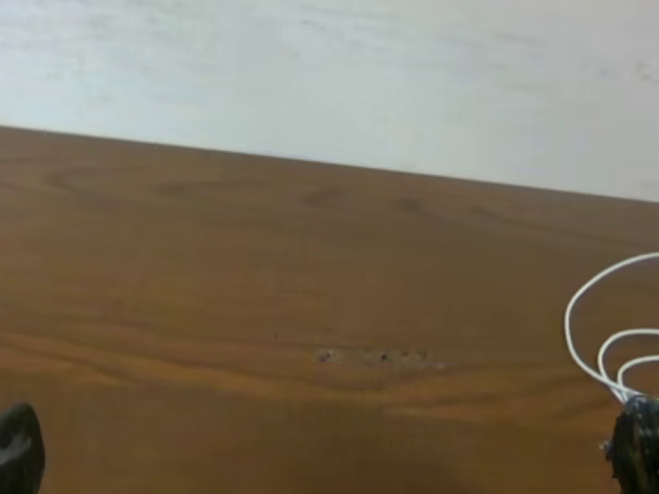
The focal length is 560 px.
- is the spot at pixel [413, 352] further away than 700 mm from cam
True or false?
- False
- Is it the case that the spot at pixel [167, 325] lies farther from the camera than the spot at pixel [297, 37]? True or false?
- False
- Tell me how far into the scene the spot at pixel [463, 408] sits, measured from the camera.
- I'd say 330 mm.
